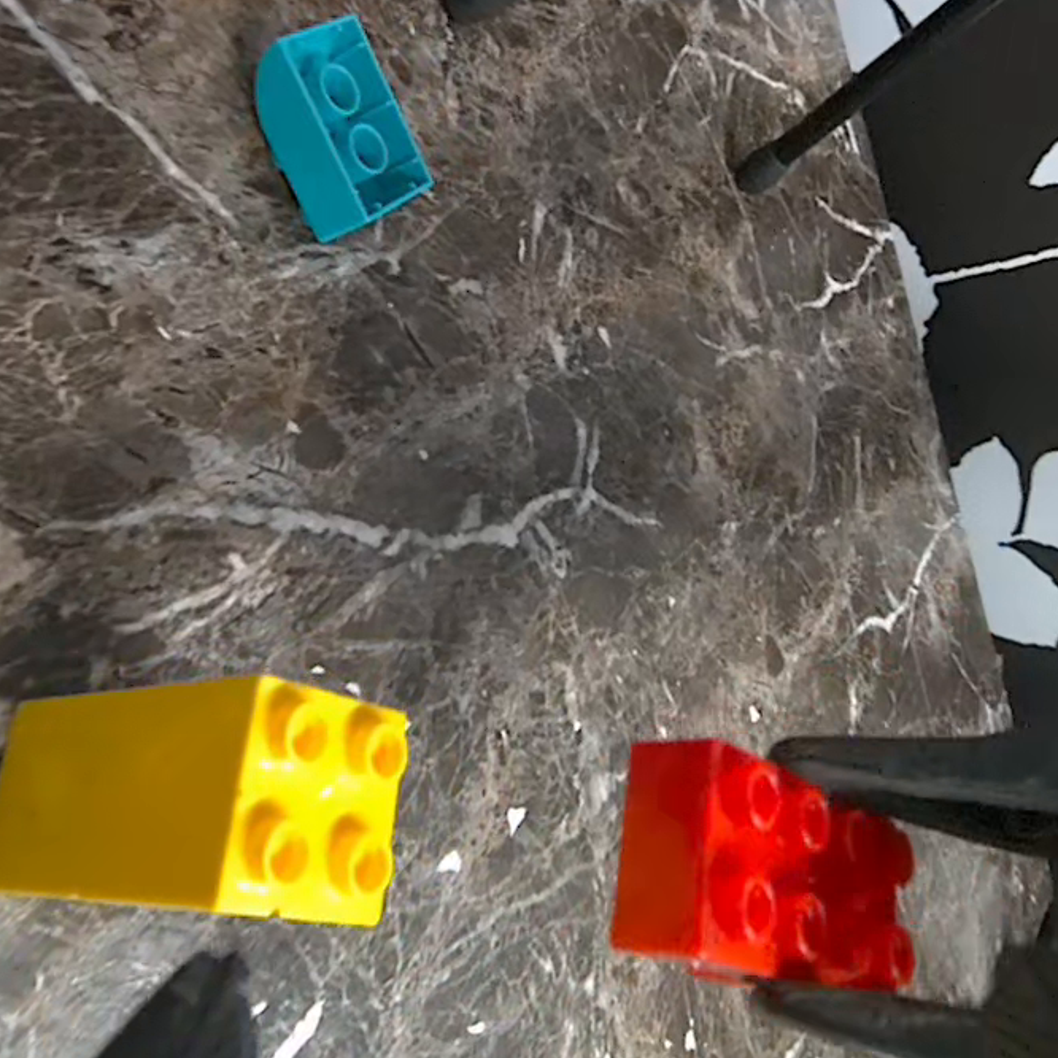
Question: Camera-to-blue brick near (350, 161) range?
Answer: about 11.1 inches

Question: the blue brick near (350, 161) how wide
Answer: about 1.4 inches

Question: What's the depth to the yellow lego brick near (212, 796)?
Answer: about 6.3 inches

